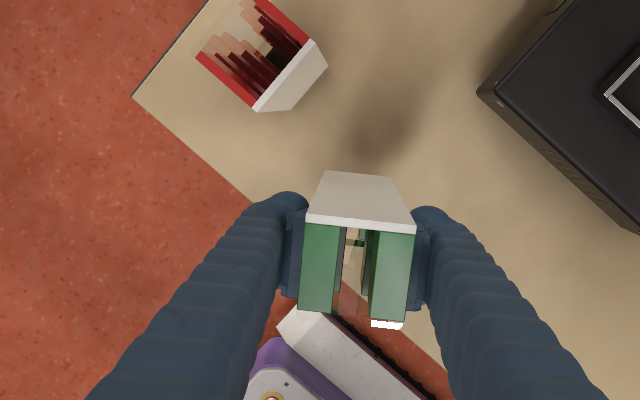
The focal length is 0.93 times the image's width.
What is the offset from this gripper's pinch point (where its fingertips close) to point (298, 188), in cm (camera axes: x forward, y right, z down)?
(18.1, -3.5, -3.4)

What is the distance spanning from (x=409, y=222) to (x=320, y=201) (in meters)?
0.049

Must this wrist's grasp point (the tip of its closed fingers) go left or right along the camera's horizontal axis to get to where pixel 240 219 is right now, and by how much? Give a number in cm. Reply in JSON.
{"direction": "left", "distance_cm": 5.2}

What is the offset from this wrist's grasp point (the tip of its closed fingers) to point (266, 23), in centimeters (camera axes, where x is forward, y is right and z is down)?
(5.5, -4.9, -13.0)

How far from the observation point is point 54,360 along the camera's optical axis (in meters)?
1.439

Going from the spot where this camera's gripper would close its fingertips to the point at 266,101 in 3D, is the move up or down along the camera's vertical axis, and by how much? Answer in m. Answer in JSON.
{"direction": "up", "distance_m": 0.074}

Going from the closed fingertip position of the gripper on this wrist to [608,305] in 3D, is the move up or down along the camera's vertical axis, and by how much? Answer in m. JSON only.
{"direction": "down", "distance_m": 0.061}

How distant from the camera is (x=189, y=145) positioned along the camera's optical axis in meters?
0.482

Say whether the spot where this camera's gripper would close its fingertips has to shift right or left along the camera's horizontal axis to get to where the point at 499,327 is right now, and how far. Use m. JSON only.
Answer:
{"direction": "right", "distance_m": 0.030}

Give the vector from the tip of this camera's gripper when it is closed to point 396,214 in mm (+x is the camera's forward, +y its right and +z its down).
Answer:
(-36, 17, -18)

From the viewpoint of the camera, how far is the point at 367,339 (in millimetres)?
1383

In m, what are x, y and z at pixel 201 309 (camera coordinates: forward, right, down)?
(0.150, -0.030, 0.028)

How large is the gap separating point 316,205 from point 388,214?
0.032 metres

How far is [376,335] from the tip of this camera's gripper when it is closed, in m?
1.130

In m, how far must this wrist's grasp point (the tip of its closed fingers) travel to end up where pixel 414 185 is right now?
0.189

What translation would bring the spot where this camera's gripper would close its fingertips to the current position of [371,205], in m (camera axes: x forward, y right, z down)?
(-0.019, 0.007, -0.022)

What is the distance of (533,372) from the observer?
0.133m

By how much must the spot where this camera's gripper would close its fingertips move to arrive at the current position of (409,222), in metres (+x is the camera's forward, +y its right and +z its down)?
(-0.052, 0.020, -0.015)

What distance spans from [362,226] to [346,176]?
14.5 centimetres

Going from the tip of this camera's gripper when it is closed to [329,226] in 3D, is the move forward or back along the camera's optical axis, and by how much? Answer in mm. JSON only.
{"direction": "back", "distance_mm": 55}
